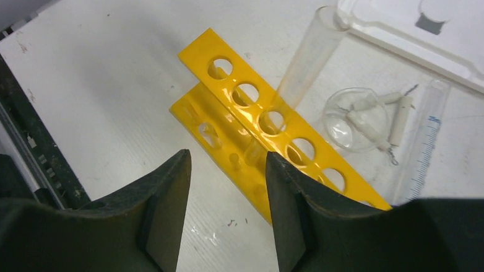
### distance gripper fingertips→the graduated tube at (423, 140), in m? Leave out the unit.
0.23

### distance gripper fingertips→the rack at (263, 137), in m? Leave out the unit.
0.07

